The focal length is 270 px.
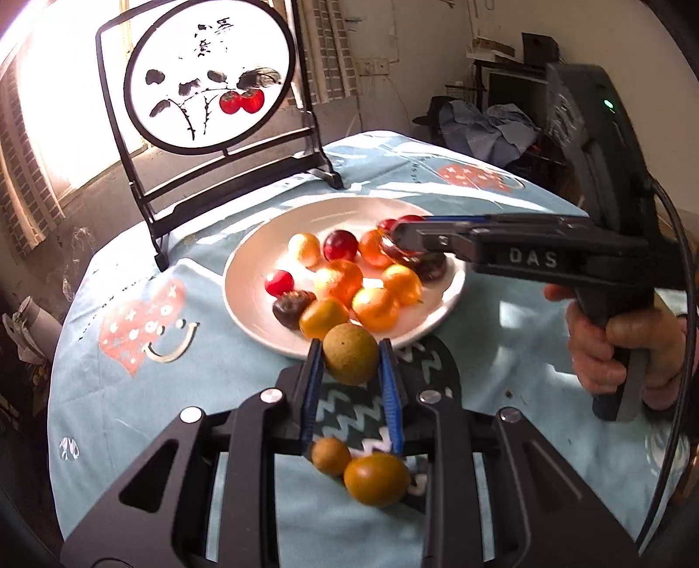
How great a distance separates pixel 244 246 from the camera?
12.14 inches

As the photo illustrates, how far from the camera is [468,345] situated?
21.5cm

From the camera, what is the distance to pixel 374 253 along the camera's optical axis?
0.273 meters

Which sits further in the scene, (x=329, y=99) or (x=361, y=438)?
(x=329, y=99)

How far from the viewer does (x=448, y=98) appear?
3.311ft

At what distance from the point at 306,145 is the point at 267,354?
1.421ft

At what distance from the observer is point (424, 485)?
0.138 m

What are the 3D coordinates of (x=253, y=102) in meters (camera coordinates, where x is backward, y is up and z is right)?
(-0.356, 0.290, -0.160)

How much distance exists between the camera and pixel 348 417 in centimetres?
18.5

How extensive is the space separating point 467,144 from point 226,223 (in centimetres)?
98.1

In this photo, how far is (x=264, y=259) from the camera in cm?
31.6

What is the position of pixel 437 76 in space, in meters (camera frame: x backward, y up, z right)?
(-1.111, 1.104, 0.483)

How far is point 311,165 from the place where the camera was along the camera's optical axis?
497 millimetres

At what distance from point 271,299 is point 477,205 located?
0.314m

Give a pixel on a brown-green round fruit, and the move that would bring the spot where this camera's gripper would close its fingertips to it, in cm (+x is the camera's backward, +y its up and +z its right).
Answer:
(351,359), offset (1.9, -0.1, 0.1)

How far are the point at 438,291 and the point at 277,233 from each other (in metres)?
0.214

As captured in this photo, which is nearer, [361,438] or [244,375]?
[361,438]

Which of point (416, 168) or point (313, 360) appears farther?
point (416, 168)
